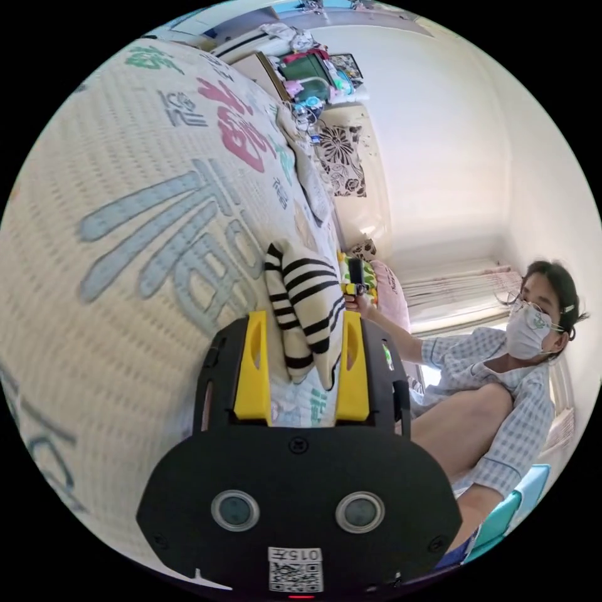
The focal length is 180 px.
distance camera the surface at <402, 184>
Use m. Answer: 1.43
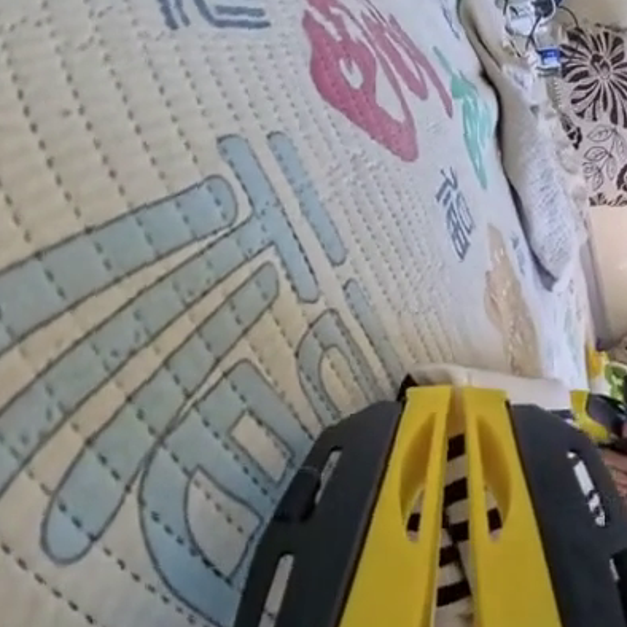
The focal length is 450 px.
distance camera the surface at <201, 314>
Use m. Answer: 0.13
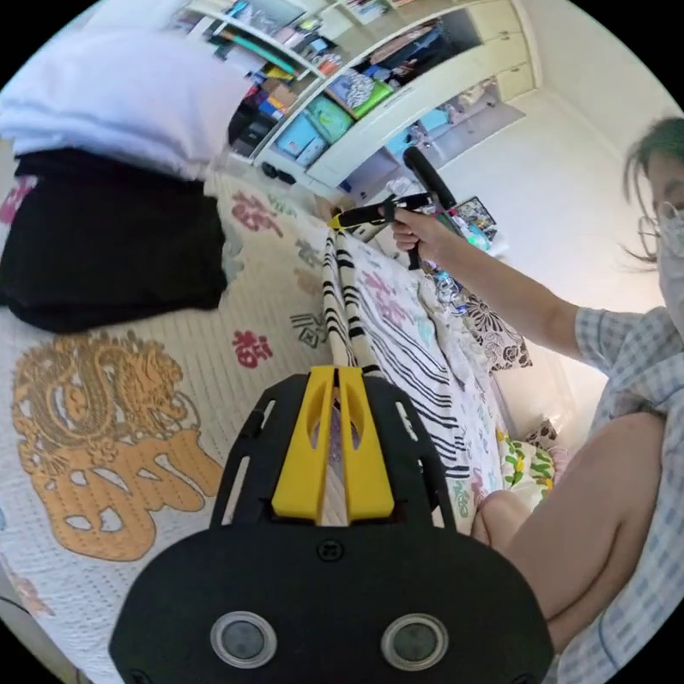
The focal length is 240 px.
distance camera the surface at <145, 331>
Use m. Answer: 0.20
